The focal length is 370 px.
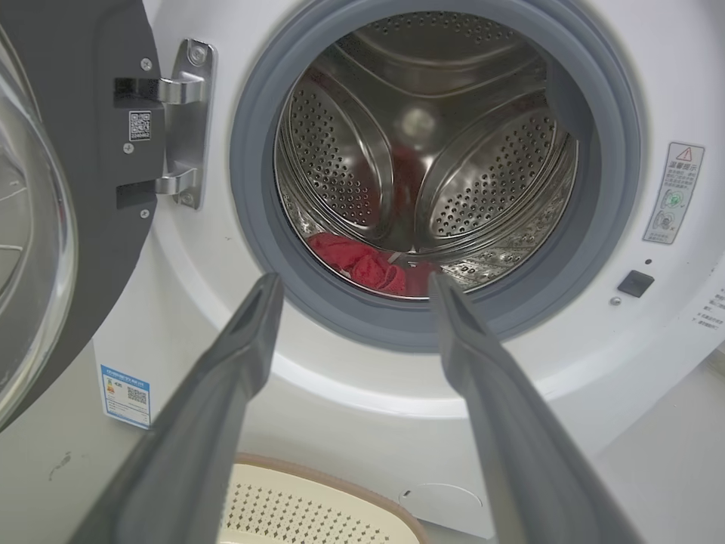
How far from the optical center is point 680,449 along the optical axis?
900 mm

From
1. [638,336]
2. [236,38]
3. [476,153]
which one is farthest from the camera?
[476,153]

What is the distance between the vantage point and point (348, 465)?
51.0 centimetres

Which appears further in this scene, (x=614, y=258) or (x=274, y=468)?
(x=274, y=468)

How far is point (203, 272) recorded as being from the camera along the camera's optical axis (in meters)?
0.40

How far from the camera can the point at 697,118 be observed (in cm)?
25.7

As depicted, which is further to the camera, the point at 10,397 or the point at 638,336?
the point at 638,336

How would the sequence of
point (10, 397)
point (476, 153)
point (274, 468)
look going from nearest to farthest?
1. point (10, 397)
2. point (274, 468)
3. point (476, 153)

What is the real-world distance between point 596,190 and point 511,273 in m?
0.13

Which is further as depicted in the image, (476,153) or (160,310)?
(476,153)

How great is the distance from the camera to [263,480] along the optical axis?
453 mm

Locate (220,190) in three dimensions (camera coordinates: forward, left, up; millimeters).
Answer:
(347, 133, 76)

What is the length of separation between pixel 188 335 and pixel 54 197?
28.5 centimetres

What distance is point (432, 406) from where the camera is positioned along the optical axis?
43.8 cm

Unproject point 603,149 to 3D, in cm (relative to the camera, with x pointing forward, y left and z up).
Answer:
(27.8, -18.4, 9.4)

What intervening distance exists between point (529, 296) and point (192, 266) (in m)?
0.34

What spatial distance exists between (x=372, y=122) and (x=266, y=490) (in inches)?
23.12

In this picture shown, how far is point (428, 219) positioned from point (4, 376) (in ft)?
2.18

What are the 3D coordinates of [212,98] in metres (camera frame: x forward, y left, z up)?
(0.300, 0.123, 0.142)

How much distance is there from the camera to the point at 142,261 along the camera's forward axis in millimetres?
374

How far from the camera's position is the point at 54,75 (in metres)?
0.20

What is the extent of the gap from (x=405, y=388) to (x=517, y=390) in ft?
1.29

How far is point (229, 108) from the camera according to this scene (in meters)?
0.31
